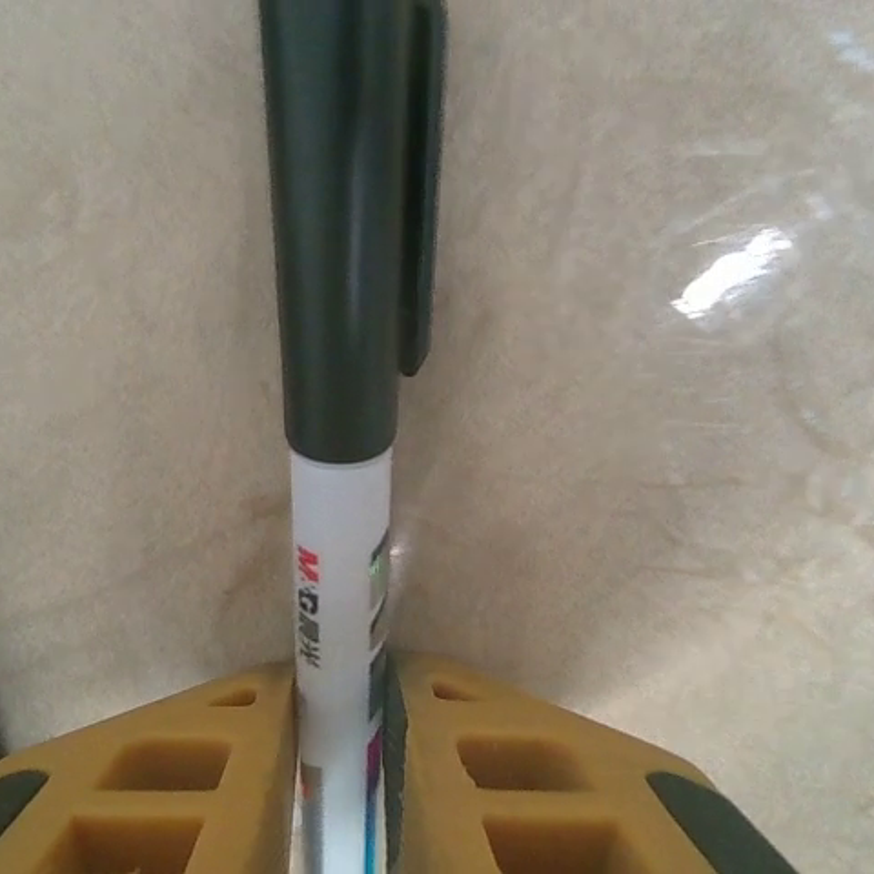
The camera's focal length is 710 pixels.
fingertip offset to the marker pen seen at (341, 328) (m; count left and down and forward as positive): [0.00, -0.05, -0.01]
